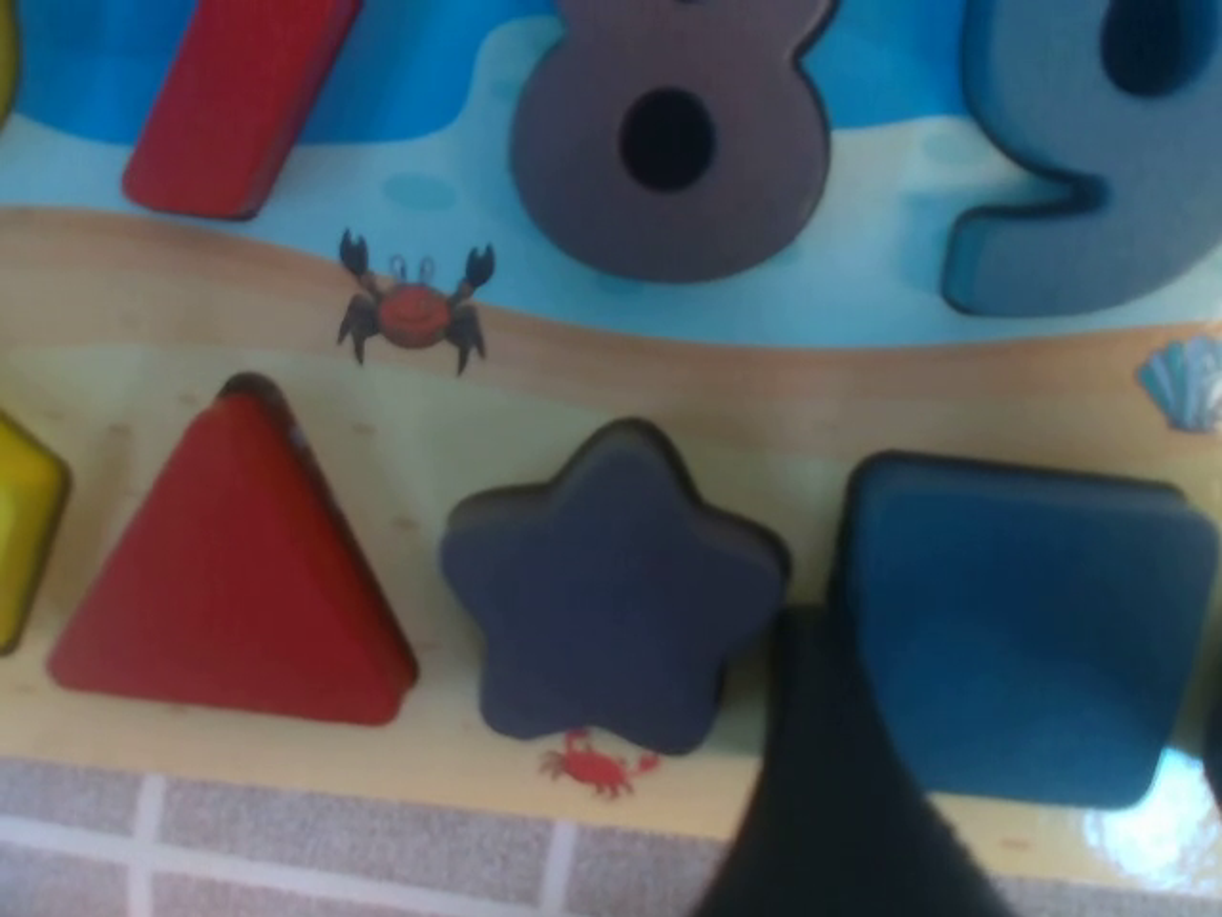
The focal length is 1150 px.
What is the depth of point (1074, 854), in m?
0.130
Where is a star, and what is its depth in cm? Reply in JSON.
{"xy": [613, 591], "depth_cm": 11.5}
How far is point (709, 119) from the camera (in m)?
0.103
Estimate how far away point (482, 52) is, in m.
0.105
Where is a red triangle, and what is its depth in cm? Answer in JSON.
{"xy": [235, 597], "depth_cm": 11.7}
